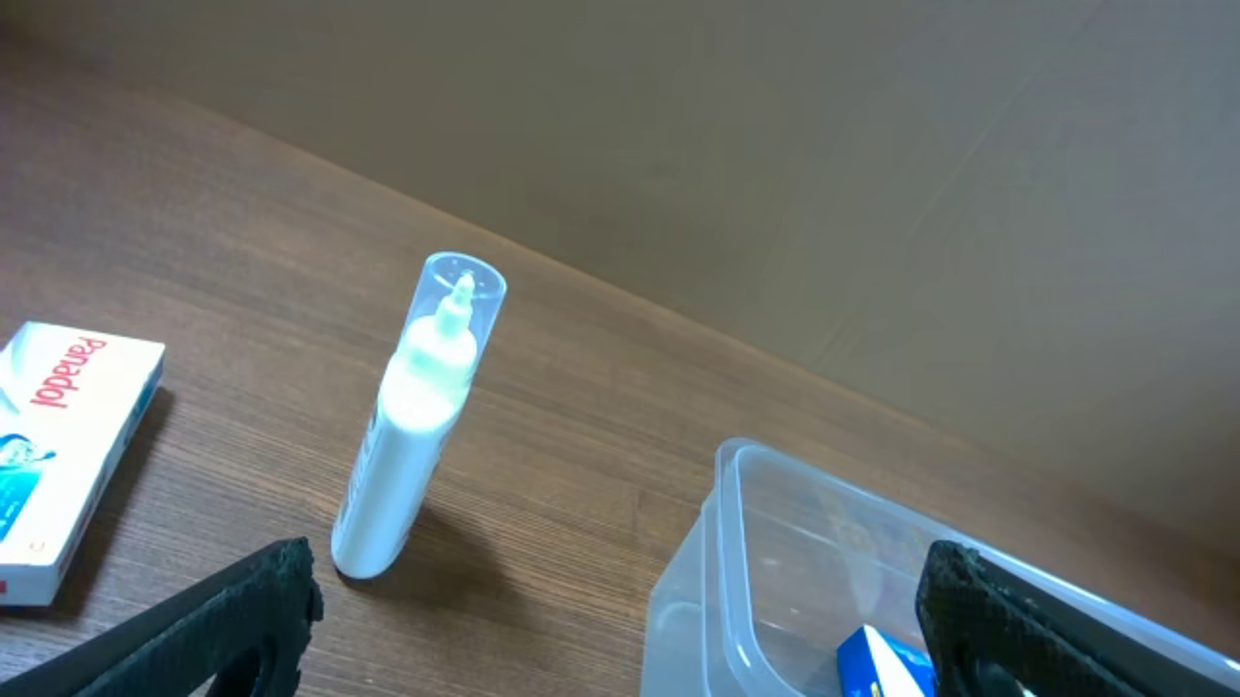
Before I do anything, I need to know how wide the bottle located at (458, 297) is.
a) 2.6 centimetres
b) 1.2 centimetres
a) 2.6 centimetres
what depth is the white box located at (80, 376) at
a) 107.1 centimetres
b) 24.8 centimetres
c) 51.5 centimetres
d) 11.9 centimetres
b) 24.8 centimetres
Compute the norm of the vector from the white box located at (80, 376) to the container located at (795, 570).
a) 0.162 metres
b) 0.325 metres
b) 0.325 metres
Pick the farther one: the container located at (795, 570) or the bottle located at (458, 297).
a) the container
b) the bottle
a) the container
